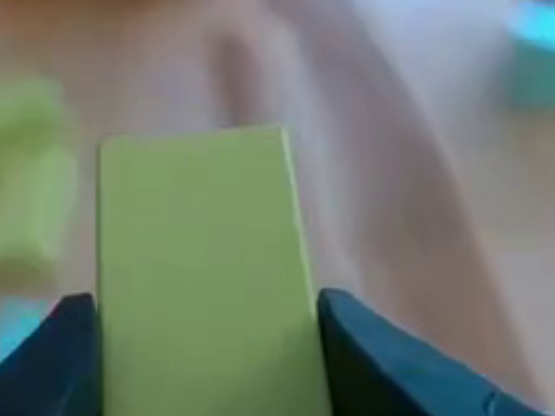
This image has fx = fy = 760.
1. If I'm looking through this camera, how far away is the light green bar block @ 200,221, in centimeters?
10.2 cm
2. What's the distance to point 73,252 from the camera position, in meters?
0.286 m
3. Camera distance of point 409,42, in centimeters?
37.7 cm
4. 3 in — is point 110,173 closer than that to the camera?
No
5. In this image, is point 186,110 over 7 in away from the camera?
Yes
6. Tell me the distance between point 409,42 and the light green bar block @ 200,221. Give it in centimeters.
29.5 cm
